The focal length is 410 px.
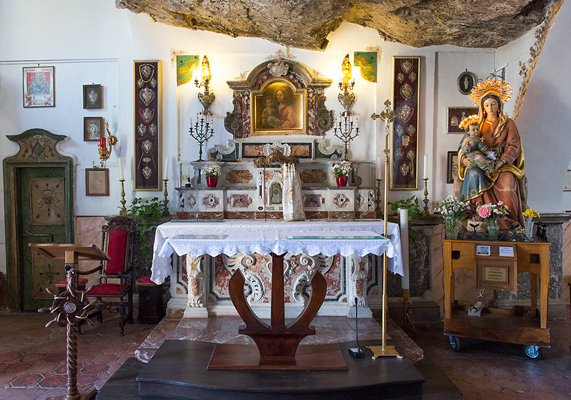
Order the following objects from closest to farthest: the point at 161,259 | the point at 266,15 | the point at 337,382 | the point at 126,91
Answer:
1. the point at 337,382
2. the point at 161,259
3. the point at 266,15
4. the point at 126,91

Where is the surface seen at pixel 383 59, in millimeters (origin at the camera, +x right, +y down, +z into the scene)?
(1552, -2218, 6516)

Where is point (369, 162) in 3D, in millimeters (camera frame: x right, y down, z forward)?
(1323, -588, 6496)

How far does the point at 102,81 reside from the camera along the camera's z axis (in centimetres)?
666

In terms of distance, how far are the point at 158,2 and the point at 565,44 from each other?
5.47 metres

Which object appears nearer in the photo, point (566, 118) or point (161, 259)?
point (161, 259)

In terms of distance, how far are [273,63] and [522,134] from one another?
388 centimetres

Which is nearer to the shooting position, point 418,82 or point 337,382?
point 337,382

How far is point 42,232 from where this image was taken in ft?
22.5

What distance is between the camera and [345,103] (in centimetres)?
632

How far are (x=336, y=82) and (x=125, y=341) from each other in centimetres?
485

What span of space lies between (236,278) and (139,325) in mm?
3057

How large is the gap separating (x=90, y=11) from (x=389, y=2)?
4.64m

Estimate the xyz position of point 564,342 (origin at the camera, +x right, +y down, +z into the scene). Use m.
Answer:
(3.73, 1.90, 5.53)

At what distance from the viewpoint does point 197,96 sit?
653 cm

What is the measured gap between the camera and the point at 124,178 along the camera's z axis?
6.61 metres

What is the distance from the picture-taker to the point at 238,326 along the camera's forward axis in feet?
17.2

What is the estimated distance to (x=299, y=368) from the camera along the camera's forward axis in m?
3.68

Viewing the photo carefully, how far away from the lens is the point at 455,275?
259 inches

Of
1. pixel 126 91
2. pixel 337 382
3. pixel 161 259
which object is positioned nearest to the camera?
pixel 337 382

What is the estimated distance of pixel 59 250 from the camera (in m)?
3.53

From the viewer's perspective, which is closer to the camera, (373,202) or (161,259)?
(161,259)

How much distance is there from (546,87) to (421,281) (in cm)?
332
